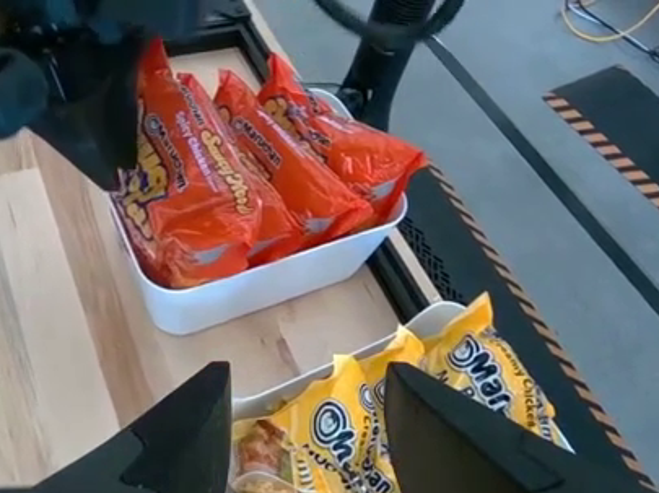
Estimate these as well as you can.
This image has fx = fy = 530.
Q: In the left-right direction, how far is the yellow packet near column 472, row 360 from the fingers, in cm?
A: Right 11.0cm.
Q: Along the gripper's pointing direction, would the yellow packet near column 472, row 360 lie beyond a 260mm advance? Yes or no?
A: No.
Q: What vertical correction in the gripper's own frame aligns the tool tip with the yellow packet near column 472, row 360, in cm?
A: Down 8.6cm.
